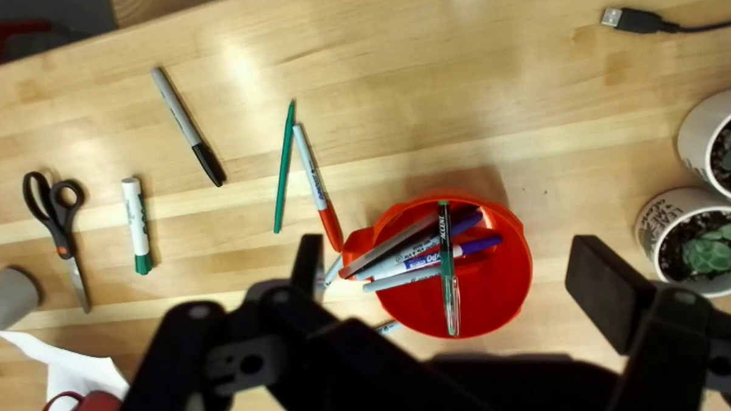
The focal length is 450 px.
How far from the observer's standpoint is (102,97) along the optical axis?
47.6 centimetres

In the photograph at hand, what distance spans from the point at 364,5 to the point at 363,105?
0.287 feet

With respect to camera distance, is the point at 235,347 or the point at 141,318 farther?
the point at 141,318

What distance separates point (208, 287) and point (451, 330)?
0.971ft

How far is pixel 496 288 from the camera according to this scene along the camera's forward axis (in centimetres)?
44.5

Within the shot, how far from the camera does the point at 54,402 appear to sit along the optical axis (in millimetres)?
664

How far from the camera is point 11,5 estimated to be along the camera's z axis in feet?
4.217

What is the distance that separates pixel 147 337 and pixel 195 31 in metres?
0.398

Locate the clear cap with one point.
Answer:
[453,307]

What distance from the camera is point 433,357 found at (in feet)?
1.678

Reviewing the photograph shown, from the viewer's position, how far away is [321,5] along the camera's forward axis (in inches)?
15.82

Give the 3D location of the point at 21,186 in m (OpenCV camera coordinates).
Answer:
(-0.416, -0.023, 0.541)

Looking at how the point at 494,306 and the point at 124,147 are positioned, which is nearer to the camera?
the point at 494,306

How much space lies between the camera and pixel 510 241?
423 millimetres

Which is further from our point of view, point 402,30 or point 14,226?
point 14,226

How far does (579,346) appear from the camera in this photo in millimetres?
466

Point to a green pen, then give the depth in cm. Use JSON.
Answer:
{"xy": [447, 258], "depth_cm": 38.9}

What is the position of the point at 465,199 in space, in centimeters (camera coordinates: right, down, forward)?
(8.2, -0.5, 36.8)

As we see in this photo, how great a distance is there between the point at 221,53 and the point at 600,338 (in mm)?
475

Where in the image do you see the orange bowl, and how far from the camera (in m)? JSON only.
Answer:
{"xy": [493, 288], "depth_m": 0.446}
